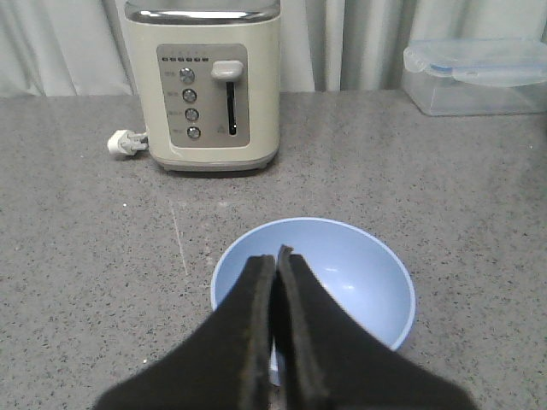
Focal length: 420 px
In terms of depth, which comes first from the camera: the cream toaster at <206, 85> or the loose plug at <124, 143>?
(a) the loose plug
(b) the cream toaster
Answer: (b) the cream toaster
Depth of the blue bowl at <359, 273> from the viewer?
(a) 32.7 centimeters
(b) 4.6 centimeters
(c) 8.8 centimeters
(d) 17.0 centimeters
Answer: (a) 32.7 centimeters
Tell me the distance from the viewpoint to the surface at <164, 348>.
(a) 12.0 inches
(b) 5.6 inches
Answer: (a) 12.0 inches
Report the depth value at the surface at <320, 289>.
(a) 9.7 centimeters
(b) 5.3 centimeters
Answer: (a) 9.7 centimeters
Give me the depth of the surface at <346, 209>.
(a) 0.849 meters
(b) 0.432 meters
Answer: (b) 0.432 meters
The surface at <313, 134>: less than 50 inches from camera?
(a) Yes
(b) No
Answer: (a) Yes
